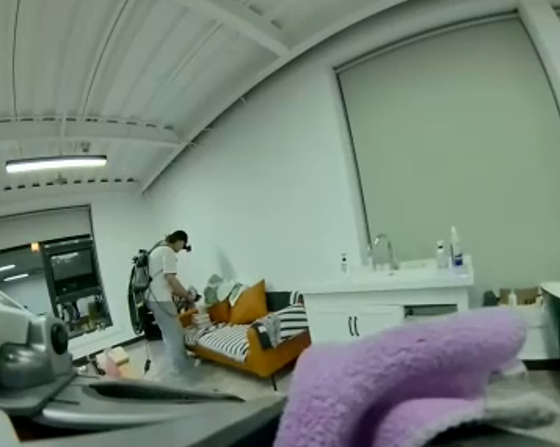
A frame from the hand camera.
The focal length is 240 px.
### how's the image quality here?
It's a bit soft and grainy, with a greenish tint and wide-angle distortion.

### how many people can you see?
just one

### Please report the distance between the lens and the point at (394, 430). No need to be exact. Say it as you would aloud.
five centimetres

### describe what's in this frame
A white room where someone wearing a backpack stands by an orange sofa with striped fabric on it, with a white sink counter to the right and a fuzzy purple cloth up close.

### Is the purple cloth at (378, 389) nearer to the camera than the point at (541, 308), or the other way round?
the purple cloth at (378, 389)

